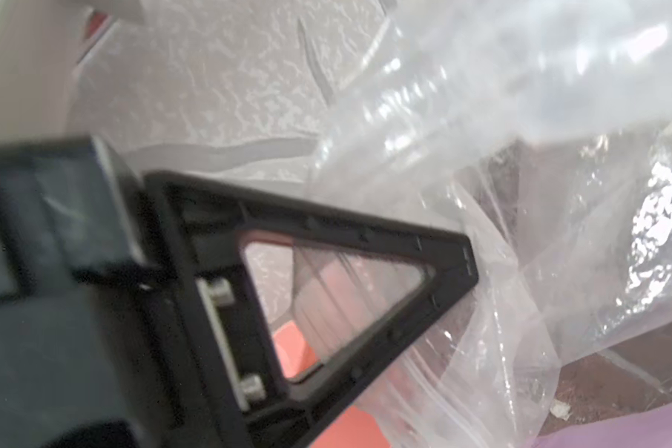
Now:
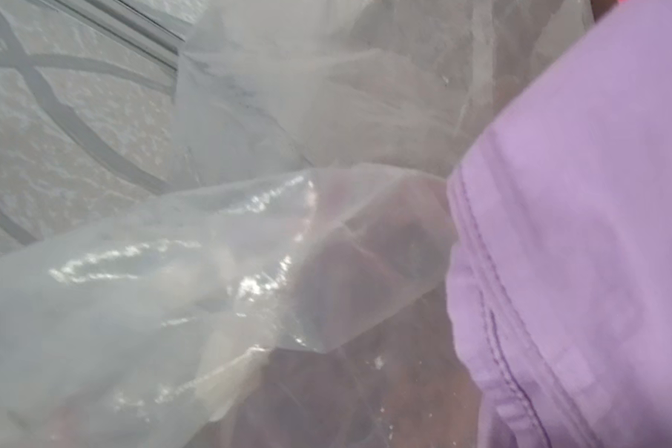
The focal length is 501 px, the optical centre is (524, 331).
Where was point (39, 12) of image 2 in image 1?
out of view
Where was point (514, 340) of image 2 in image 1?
moved
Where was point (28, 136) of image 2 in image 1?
out of view
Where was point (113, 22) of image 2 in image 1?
out of view
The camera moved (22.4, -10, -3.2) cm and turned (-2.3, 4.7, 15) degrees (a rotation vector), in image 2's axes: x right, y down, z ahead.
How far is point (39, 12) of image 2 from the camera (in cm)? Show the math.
Same point in image 1: out of view, so can't triangulate
Estimated depth ≈ 55.7 cm
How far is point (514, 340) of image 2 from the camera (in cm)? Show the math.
Same point in image 1: it moved, so can't triangulate
Estimated depth ≈ 9.1 cm
